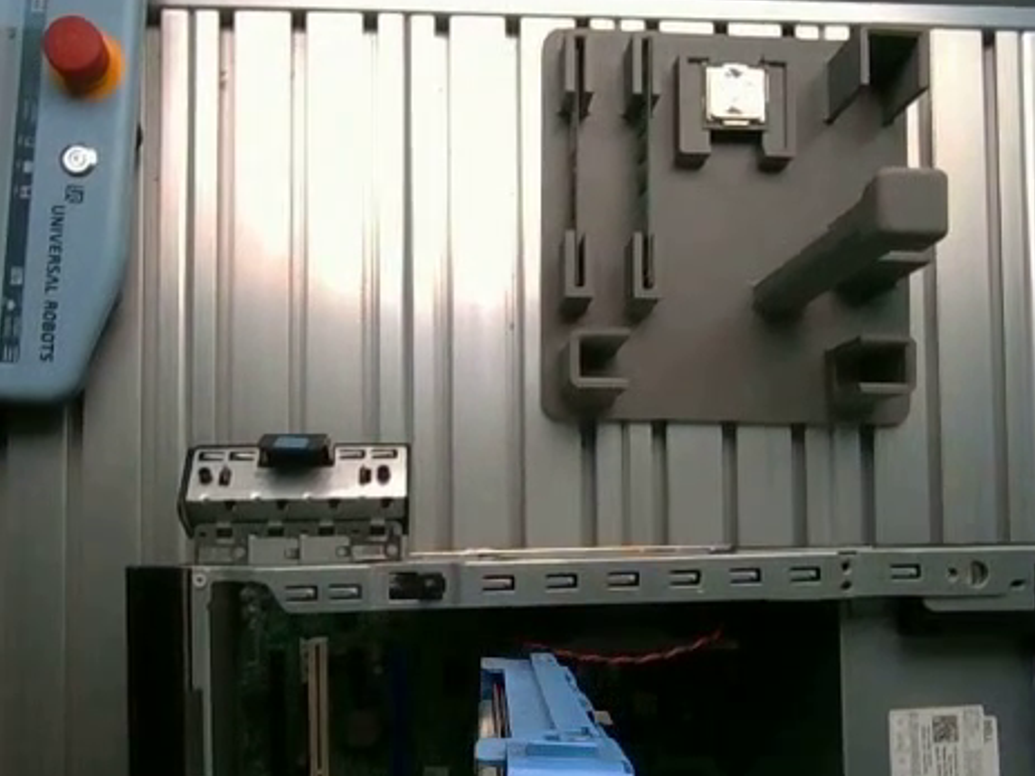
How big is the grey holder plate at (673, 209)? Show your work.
True span ≈ 21.5 cm
Edges: (744, 39), (744, 421)
Apparent span = 421 − 39 = 382 px
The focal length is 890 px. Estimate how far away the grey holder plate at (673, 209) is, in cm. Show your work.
Depth = focal length × true span / apparent span = 890 × 21.5 / 382 = 50.1 cm
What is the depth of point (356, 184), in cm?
48.7
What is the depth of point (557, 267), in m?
0.485
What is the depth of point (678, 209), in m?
0.487
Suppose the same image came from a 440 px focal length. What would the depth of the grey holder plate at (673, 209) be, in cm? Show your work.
Depth = focal length × true span / apparent span = 440 × 21.5 / 382 = 24.8 cm
